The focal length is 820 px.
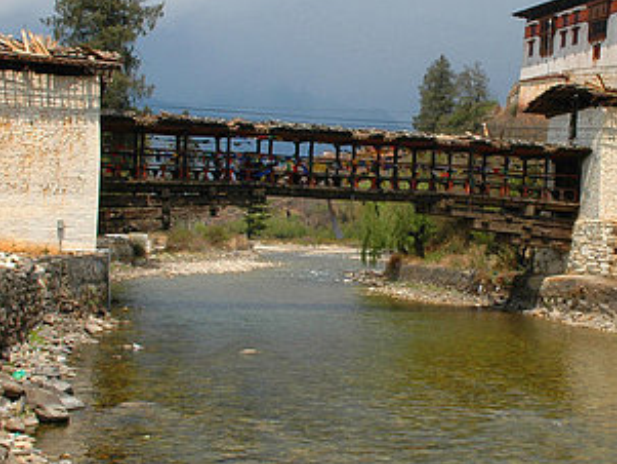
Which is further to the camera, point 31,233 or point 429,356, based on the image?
point 31,233

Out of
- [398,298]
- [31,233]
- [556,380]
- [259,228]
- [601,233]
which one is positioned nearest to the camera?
[556,380]

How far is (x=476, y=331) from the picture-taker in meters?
24.2

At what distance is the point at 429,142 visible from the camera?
28.0 meters

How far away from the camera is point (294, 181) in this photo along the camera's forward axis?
92.3ft

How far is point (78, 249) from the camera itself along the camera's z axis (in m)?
23.5

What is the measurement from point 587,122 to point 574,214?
11.6ft

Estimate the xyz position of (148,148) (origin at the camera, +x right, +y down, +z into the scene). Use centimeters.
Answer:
(-508, -269, 2731)

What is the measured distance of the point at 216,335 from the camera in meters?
21.6

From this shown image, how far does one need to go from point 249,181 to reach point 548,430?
17079 millimetres

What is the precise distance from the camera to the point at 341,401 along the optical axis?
1411 cm

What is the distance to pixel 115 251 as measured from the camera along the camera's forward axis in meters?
45.9

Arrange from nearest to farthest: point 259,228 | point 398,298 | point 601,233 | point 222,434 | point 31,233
point 222,434
point 31,233
point 601,233
point 398,298
point 259,228

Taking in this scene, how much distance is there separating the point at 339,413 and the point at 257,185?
14933 mm

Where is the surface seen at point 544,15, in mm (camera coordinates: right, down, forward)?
(19271, -17742, 64953)

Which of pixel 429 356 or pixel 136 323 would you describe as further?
pixel 136 323

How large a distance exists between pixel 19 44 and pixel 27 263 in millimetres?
6410

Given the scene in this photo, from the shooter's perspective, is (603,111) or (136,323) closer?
(136,323)

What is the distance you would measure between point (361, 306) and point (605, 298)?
8803 millimetres

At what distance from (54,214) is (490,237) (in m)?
22.2

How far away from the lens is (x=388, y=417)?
13024mm

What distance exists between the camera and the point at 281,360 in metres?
18.1

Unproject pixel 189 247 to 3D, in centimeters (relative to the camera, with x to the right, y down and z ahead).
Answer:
(-828, 106, 5996)
